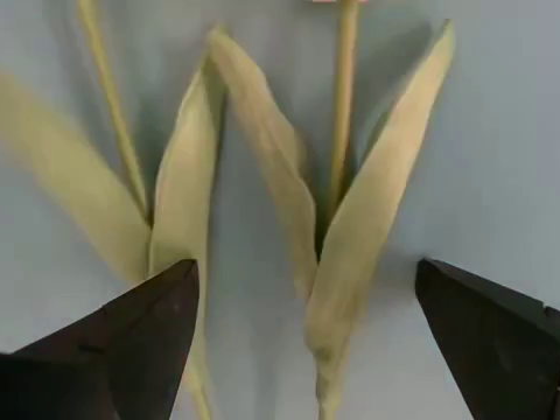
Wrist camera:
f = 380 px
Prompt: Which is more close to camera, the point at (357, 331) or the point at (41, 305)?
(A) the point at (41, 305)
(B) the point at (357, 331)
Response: (B)

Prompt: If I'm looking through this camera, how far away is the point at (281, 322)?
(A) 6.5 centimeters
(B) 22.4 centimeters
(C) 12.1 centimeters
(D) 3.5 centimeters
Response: (C)

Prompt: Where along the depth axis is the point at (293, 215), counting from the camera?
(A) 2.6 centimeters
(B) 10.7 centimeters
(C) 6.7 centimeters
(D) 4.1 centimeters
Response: (B)

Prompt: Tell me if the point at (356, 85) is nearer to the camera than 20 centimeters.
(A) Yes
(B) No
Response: (A)

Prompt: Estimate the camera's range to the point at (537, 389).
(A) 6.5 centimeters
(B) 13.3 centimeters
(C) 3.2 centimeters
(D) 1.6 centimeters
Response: (A)

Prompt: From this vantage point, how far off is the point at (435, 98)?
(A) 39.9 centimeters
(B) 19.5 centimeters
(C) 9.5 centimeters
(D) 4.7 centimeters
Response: (C)

